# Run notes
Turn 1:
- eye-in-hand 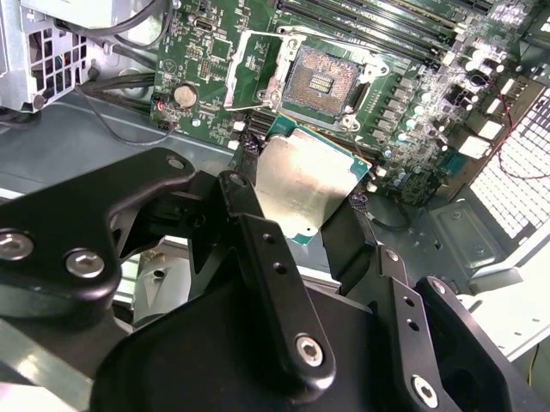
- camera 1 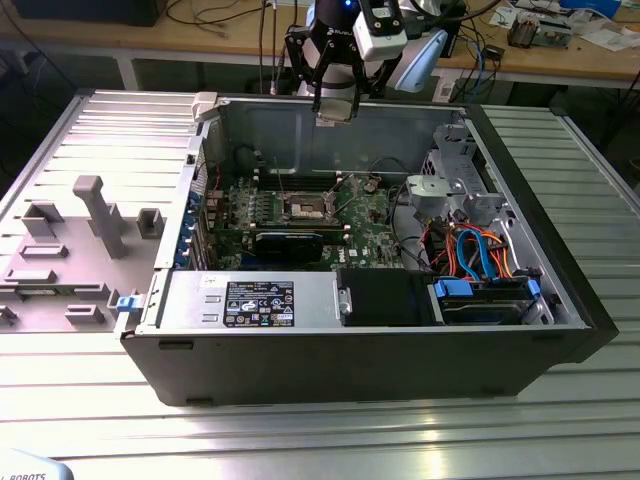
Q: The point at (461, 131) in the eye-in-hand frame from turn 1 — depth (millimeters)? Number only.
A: 313
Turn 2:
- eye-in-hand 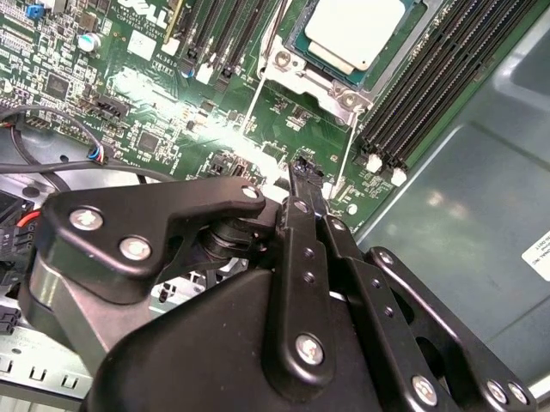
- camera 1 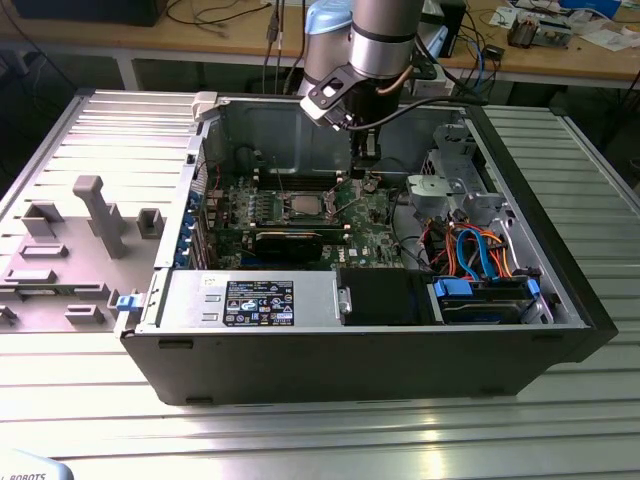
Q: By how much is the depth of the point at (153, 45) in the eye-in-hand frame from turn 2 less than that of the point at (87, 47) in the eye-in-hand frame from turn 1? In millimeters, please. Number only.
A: 110
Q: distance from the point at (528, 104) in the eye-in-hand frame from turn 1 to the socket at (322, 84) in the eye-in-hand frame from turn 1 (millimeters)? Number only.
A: 171
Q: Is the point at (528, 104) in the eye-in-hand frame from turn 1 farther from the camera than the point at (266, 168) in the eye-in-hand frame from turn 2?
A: yes
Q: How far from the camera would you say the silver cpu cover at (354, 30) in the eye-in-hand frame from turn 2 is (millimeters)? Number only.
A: 180
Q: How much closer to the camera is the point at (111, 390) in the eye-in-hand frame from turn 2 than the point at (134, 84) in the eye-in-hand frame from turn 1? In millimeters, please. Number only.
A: 270
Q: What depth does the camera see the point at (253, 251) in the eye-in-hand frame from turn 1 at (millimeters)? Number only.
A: 81
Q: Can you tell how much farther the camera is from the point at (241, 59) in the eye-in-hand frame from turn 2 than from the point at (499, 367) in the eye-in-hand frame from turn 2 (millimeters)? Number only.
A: 102
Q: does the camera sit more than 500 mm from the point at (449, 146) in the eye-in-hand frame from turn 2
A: no
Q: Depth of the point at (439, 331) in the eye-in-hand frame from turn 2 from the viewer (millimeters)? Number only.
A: 99
